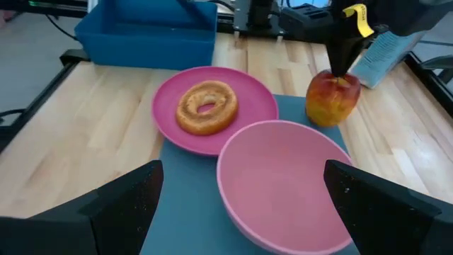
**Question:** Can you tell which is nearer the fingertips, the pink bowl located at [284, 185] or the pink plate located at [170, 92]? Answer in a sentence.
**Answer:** The answer is the pink bowl.

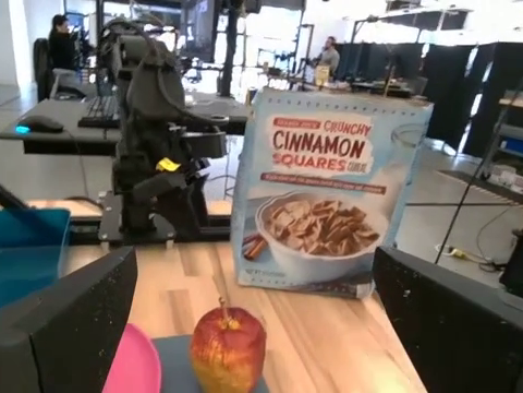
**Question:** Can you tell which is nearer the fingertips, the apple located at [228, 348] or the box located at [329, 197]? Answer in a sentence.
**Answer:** The answer is the apple.

